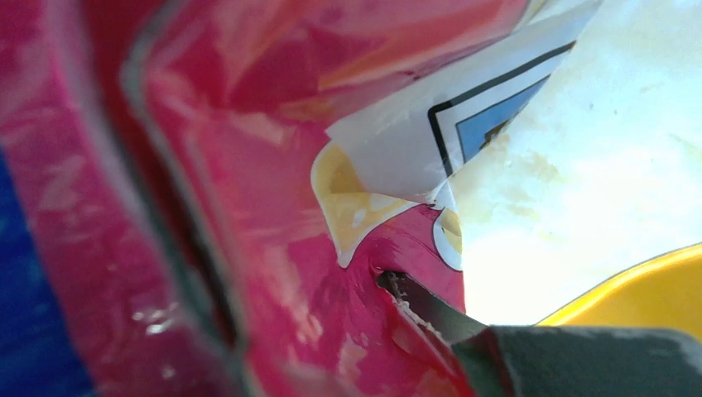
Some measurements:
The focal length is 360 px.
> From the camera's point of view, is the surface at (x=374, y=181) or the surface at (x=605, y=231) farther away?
the surface at (x=605, y=231)
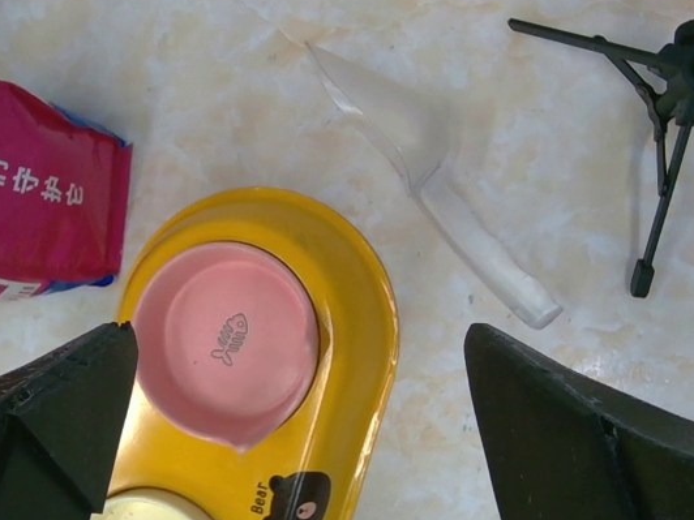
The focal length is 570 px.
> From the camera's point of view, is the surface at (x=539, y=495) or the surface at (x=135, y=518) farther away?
the surface at (x=135, y=518)
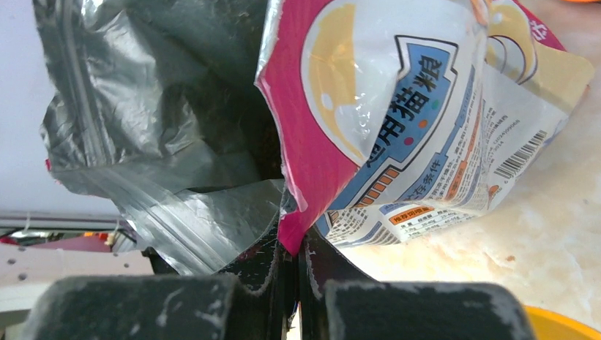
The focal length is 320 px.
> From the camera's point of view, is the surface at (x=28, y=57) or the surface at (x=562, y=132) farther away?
the surface at (x=28, y=57)
